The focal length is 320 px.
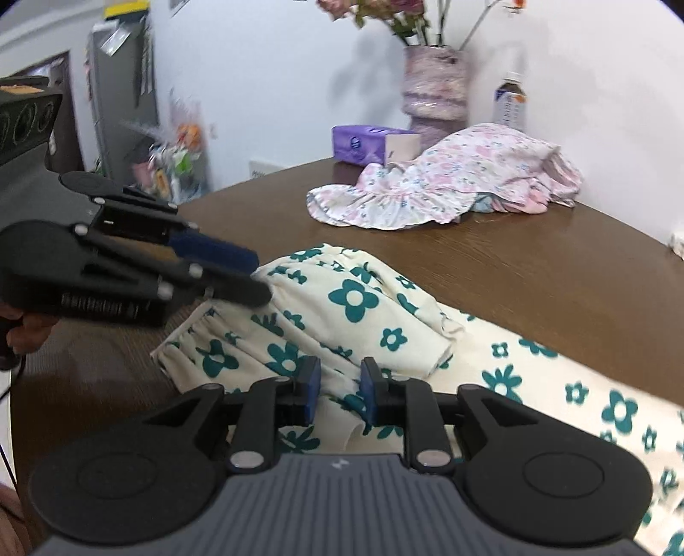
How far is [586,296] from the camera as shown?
0.781 feet

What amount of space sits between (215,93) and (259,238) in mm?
1372

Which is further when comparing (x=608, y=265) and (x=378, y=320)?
(x=608, y=265)

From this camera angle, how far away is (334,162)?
57.1cm

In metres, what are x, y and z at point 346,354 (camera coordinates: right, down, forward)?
(0.003, 0.034, 0.166)

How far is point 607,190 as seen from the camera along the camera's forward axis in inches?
16.53

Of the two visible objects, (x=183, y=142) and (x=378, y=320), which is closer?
(x=378, y=320)

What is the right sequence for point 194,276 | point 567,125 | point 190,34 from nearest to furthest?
point 194,276, point 567,125, point 190,34

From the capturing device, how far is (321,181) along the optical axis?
18.73 inches

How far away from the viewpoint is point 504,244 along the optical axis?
0.314 metres

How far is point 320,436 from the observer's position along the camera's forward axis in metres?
0.130

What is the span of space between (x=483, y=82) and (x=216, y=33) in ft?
4.190

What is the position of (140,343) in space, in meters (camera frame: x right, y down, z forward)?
(-0.149, 0.040, 0.201)

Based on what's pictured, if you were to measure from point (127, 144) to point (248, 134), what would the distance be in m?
1.584

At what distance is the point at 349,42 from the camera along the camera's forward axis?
2.198 feet

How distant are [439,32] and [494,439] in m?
0.617

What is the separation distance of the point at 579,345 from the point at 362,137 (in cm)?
45.1

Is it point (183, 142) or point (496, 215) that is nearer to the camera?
point (496, 215)

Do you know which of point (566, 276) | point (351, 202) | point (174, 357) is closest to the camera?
point (174, 357)

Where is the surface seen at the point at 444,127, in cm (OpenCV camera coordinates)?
(19.8, -31.3, 53.8)

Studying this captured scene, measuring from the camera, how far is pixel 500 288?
249 mm

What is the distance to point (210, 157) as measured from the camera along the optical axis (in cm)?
153.4

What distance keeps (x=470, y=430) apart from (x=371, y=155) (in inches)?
19.72
